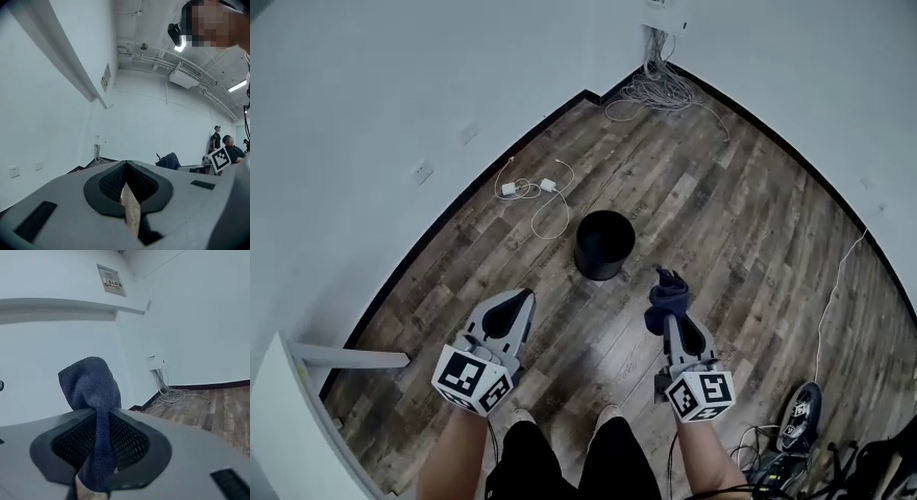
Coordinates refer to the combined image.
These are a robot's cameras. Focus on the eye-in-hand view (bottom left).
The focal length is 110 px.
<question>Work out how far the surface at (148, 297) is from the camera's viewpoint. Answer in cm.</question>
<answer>166.5 cm.</answer>
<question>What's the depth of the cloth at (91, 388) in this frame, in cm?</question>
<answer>10.3 cm.</answer>
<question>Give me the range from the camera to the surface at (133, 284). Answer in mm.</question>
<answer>1604 mm.</answer>
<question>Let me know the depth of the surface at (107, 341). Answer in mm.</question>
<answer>1328 mm.</answer>
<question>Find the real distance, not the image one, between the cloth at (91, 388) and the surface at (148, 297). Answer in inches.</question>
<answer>85.3 in.</answer>
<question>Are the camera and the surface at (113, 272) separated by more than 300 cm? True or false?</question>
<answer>False.</answer>
